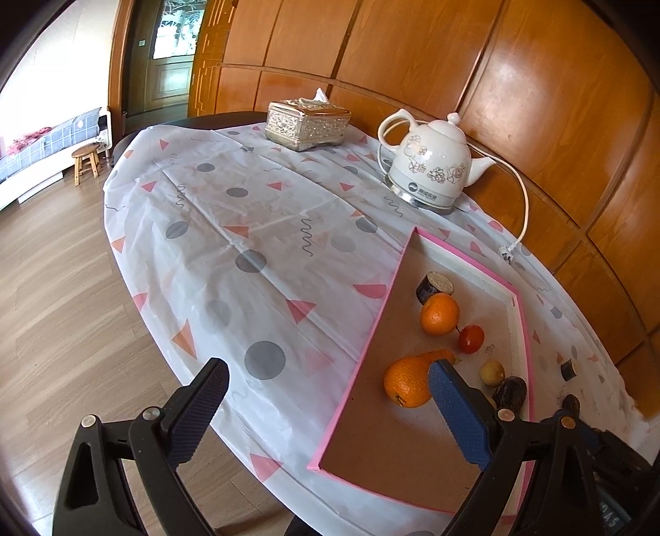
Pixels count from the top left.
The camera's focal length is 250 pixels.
Operator: Which object lies further away from the lens, the spot at <374, 358> or the spot at <209, 385>?
Robot: spot at <374, 358>
Operator: How much distance separates the camera from the spot at <477, 223>? Use m. Number only.
Robot: 0.481
Operator: Now find how far the spot at <477, 223> is from the spot at <439, 295>. Use m. Number only.
Robot: 0.376
